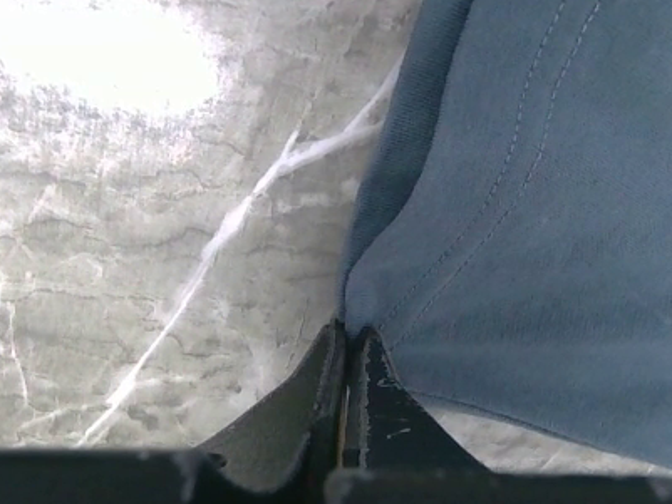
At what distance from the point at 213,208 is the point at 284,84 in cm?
3.0

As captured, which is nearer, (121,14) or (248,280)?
(121,14)

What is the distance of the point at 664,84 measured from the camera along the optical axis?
124 millimetres

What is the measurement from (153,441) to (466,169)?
10.3 cm

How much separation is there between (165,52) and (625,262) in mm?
105

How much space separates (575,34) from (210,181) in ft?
0.25

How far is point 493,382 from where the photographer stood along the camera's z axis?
0.519 ft

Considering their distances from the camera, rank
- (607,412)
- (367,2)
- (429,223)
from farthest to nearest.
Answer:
(607,412)
(429,223)
(367,2)

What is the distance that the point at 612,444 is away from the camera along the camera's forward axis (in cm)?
17.0

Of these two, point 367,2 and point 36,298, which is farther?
point 36,298

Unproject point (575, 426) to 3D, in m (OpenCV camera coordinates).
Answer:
(0.062, 0.045, 0.166)

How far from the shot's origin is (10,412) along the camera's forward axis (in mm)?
161

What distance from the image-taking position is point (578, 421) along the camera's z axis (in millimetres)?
165

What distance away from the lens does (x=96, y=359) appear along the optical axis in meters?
0.15

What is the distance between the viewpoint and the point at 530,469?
17.5 centimetres

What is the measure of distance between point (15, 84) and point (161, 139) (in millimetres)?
27

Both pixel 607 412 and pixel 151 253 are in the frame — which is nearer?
pixel 151 253

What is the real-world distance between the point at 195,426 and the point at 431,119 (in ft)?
0.31

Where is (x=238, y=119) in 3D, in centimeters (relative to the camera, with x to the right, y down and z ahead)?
(-1.8, -2.5, 12.7)

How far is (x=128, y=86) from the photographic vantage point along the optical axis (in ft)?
0.41

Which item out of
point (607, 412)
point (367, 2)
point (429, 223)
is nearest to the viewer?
point (367, 2)

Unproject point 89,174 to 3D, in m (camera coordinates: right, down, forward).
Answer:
(-0.048, -0.015, 0.132)

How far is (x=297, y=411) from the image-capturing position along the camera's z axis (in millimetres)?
94
